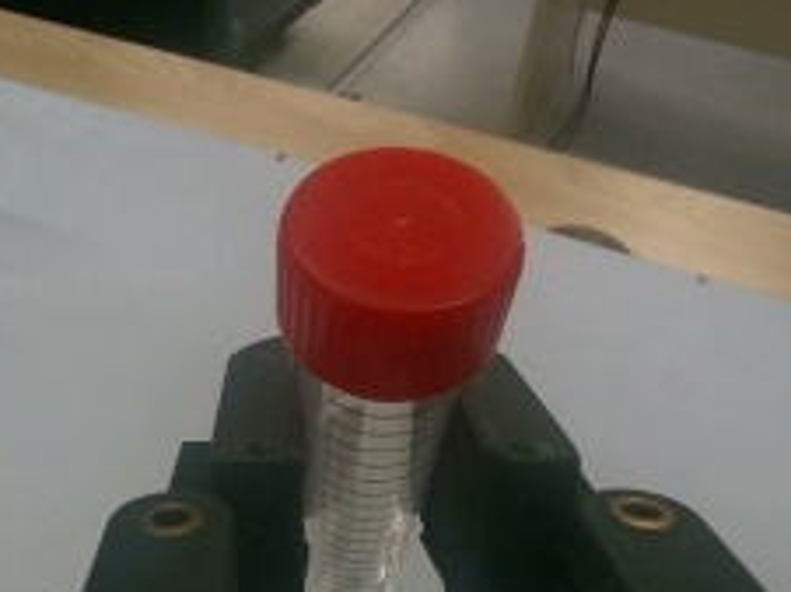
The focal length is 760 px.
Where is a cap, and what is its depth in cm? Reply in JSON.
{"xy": [397, 232], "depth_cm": 6.0}
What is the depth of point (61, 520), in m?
0.241
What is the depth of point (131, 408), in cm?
27.1
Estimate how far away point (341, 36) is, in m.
1.986
